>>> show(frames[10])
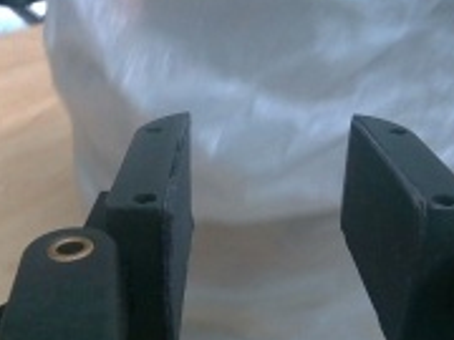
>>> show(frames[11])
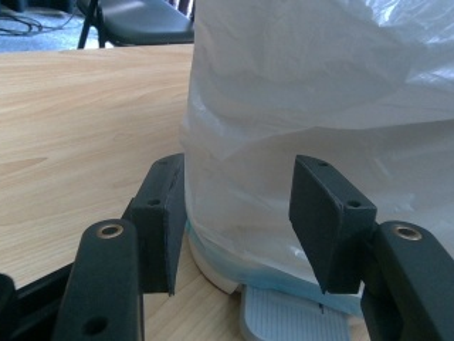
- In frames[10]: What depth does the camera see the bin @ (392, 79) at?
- 0.123 metres
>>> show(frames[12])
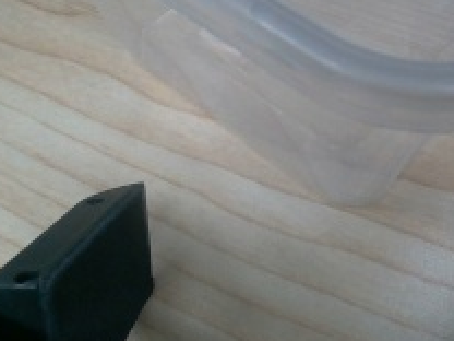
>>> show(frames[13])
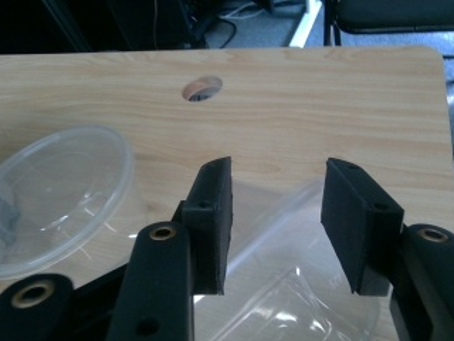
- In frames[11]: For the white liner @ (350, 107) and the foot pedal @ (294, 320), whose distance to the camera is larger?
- the foot pedal
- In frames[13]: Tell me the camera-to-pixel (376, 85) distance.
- 0.295 metres
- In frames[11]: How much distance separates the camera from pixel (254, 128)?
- 0.120 metres
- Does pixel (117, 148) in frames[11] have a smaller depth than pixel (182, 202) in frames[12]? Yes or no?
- no
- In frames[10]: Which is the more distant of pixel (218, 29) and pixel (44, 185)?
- pixel (44, 185)
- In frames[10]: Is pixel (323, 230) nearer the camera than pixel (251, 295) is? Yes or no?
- yes
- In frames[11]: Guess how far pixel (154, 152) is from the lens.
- 0.303 metres
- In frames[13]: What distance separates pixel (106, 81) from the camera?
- 0.435 metres
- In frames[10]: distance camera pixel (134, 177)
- 0.081 metres
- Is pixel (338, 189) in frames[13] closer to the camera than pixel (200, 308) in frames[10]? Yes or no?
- yes
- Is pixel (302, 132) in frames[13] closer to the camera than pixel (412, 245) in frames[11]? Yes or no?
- no
